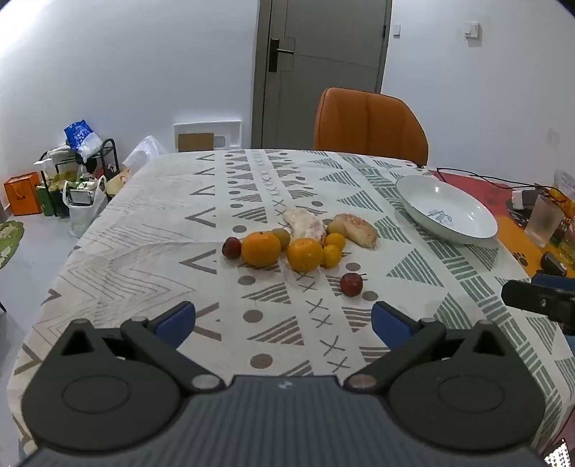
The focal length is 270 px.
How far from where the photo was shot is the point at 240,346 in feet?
0.701

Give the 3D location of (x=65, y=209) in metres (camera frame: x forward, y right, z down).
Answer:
(1.487, -1.633, -0.225)

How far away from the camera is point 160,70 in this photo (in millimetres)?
1314

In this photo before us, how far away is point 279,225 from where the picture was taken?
364 millimetres

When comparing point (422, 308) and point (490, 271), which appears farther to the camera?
point (490, 271)

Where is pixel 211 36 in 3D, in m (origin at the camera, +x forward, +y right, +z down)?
(1.249, -0.453, -1.253)

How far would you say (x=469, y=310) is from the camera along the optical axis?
254 millimetres

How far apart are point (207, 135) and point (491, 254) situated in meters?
1.666

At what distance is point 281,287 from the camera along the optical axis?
27.5 centimetres

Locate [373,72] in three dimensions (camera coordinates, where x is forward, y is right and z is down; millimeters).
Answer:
(1518, 615, -1168)

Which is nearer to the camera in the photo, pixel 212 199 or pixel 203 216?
pixel 203 216

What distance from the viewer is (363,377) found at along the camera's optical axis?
6.1 cm

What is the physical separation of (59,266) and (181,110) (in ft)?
4.120

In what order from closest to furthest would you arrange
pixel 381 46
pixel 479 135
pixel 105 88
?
pixel 479 135 < pixel 105 88 < pixel 381 46

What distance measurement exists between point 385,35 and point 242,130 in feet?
4.033

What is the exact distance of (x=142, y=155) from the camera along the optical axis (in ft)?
4.643

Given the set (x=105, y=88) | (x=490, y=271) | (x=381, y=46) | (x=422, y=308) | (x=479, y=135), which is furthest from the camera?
(x=381, y=46)

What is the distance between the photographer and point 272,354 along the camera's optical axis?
0.211 meters

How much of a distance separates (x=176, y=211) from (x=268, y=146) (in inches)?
59.75

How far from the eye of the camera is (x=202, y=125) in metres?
1.569

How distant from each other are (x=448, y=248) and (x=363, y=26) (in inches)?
68.81

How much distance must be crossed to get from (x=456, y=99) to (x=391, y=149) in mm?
535

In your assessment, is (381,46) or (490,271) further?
(381,46)
